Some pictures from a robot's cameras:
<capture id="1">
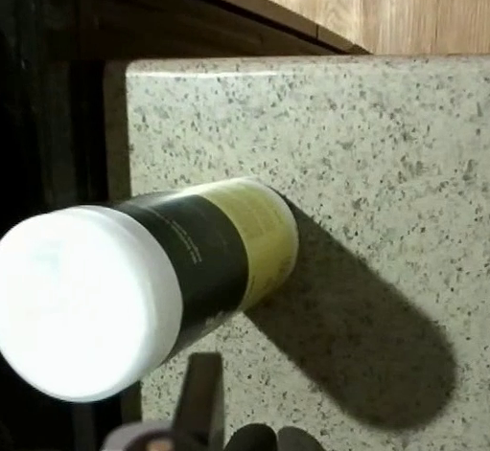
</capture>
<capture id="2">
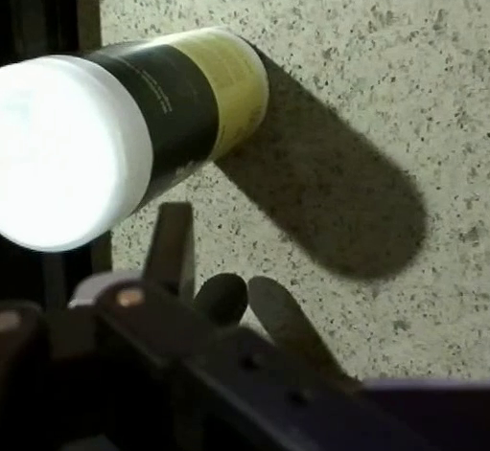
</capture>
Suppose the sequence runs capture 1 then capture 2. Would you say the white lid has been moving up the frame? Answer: yes
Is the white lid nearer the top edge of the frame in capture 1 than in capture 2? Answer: no
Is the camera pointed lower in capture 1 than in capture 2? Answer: no
